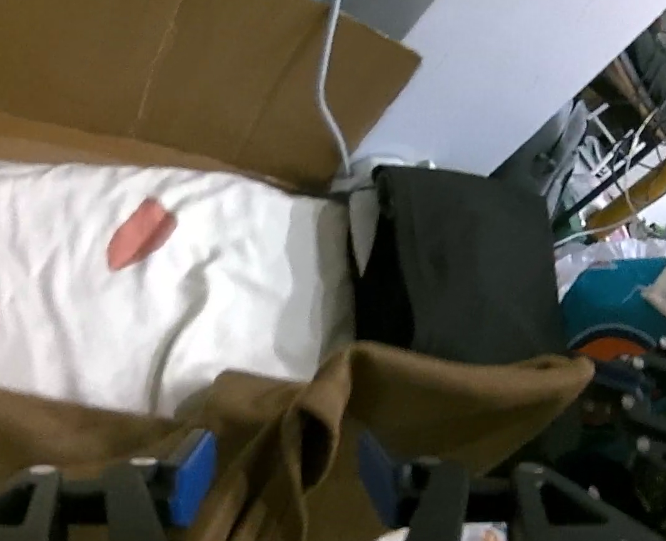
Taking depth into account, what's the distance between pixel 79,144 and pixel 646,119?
865 mm or so.
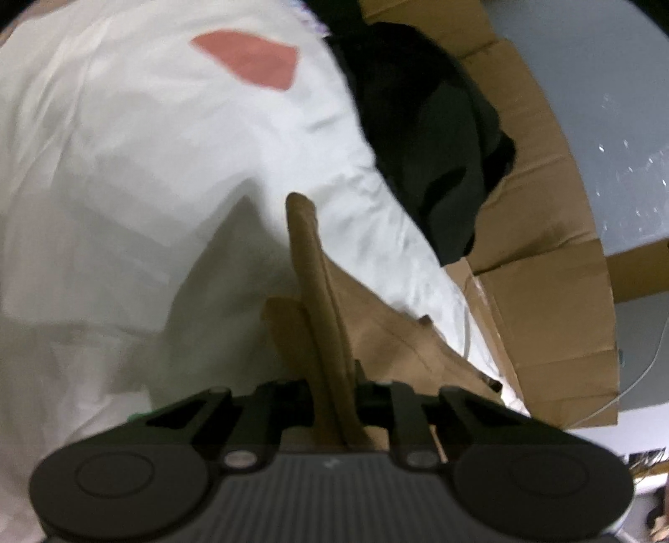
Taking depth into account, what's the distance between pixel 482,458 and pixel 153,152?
180 mm or so.
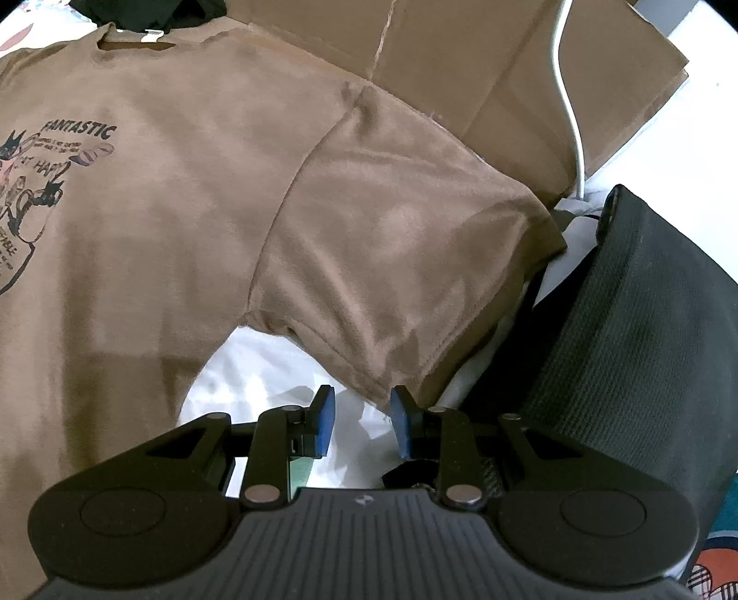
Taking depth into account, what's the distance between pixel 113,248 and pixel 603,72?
374 mm or so.
